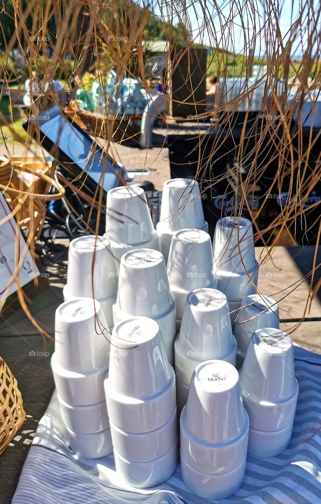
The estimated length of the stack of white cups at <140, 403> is 0.200 meters.
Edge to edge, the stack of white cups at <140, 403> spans 0.079 meters.
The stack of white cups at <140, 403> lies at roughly 0.664 meters from the camera.
